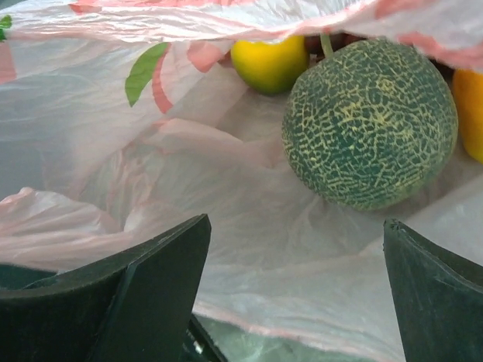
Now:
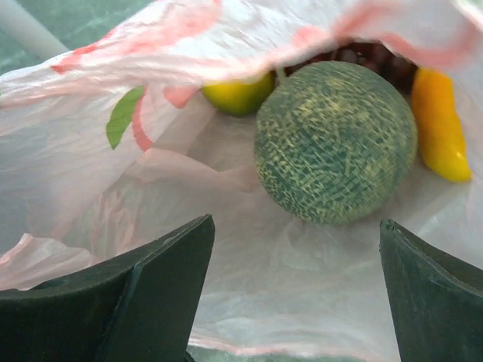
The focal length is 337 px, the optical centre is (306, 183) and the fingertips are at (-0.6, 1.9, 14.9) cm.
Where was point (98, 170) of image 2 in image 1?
[116, 127]
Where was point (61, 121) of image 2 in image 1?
[80, 70]
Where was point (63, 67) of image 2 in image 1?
[81, 7]
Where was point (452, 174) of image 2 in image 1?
out of view
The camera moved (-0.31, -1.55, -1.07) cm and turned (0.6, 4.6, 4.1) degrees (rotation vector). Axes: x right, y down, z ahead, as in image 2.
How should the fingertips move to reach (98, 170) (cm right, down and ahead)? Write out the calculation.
Match in image 1: (116, 127)
Lens distortion: small
With the camera's turn undone = (116, 127) rotated by (-0.6, -4.6, -4.1) degrees = (75, 143)
Disparity in y = 143 - 170 = -27 px
Pixels from centre = 143 - 183 = -40 px
Depth = (focal length · move down - pixels from centre · move ahead) / disparity = (337 · (-1.55) - (-40) · (-1.07)) / (-27) = (-522.35 - 42.8) / (-27) = -565.15 / (-27) = 20.9 cm
Right of the camera = (x - centre x) · depth / focal length = (98 - 306) · 20.9 / 337 = -12.9 cm
Down from the camera = (y - centre y) · depth / focal length = (170 - 183) · 20.9 / 337 = -0.8 cm
From the fingertips = (right, down, depth) - fingertips = (-12.9, -0.8, 20.9) - (-0.6, 1.9, 14.9) = (-12.3, -2.7, 6.0) cm
If I closed now, would that point be between the fingertips? no
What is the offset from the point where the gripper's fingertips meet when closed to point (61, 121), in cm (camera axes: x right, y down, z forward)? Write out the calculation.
Match in image 1: (80, 70)
Lens distortion: small
With the camera's turn undone = (80, 70) rotated by (-0.6, -4.6, -4.1) degrees = (31, 85)
Disparity in y = 85 - 121 = -36 px
Pixels from centre = 85 - 183 = -98 px
Depth = (focal length · move down - pixels from centre · move ahead) / disparity = (337 · (-1.55) - (-98) · (-1.07)) / (-36) = (-522.35 - 104.86) / (-36) = -627.21 / (-36) = 17.4 cm
Right of the camera ≈ -12.8 cm
Down from the camera ≈ -3.2 cm
From the fingertips = (right, down, depth) - fingertips = (-12.8, -3.2, 17.4) - (-0.6, 1.9, 14.9) = (-12.2, -5.1, 2.5) cm
If I closed now, would that point be between the fingertips? no
